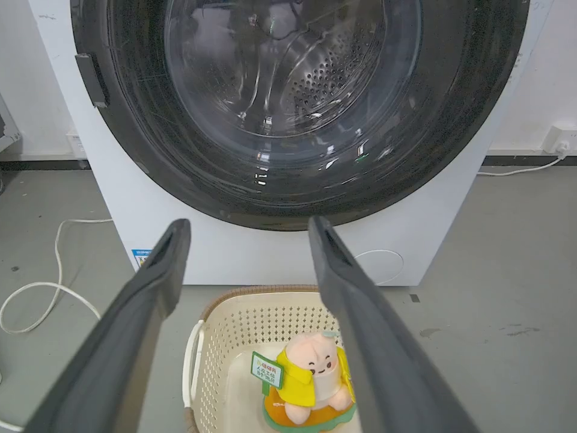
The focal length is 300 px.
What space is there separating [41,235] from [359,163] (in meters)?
0.883

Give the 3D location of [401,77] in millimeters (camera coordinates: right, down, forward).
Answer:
(146, -181, 390)

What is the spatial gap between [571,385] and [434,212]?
0.398 meters

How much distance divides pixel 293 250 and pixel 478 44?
0.399 meters

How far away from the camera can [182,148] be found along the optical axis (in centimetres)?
39.4

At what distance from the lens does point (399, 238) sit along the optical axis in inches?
21.84

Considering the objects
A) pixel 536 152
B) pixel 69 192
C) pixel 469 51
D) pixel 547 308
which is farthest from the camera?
pixel 536 152

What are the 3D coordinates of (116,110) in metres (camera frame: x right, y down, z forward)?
(-0.218, -0.134, 0.345)

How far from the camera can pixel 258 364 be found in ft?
1.345

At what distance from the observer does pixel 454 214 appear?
20.61 inches

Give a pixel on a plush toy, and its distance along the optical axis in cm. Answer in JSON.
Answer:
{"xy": [311, 376], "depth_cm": 39.7}

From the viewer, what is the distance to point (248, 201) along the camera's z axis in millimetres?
438

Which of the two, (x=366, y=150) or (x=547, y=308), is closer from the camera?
(x=366, y=150)

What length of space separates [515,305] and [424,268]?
0.235m

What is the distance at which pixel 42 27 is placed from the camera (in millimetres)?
299

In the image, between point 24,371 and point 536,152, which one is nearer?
point 24,371

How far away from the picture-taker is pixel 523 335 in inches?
24.19

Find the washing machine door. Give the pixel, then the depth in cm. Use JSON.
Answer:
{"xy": [297, 108], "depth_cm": 43.0}

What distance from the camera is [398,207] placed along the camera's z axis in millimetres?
509
